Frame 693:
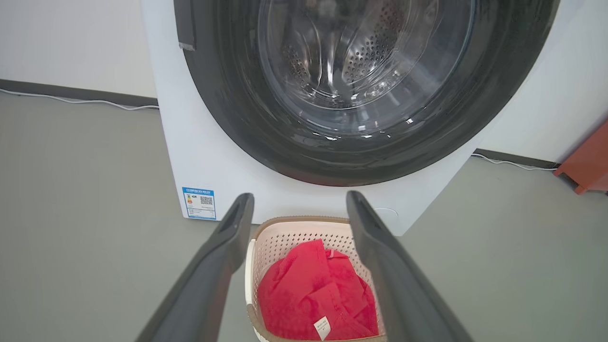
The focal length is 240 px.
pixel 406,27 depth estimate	34.5 cm
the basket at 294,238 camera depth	52.8 cm
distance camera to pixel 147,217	60.9 cm
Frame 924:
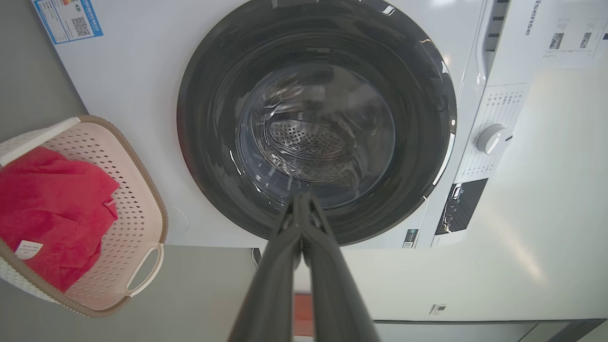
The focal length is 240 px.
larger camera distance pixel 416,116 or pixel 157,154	Pixel 157,154
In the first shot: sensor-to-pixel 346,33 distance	35.6 cm
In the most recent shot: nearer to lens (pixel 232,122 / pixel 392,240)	Pixel 232,122
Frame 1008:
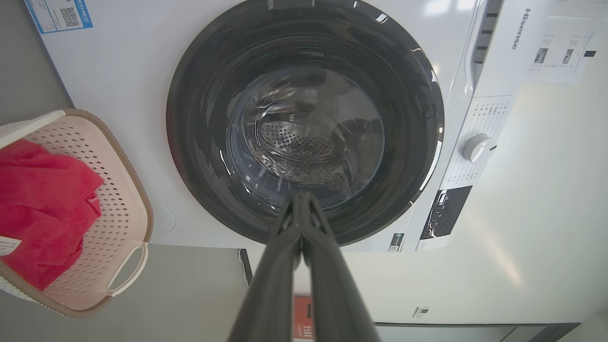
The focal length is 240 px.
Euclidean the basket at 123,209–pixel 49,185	15.4 cm
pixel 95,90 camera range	42.2 cm
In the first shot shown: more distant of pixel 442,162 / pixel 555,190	Pixel 555,190
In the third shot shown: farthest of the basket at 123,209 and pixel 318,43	The basket at 123,209
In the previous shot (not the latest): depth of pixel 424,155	41.9 cm
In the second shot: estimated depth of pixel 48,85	40.1 cm
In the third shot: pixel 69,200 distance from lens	37.9 cm
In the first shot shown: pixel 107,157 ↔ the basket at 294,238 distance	67.7 cm
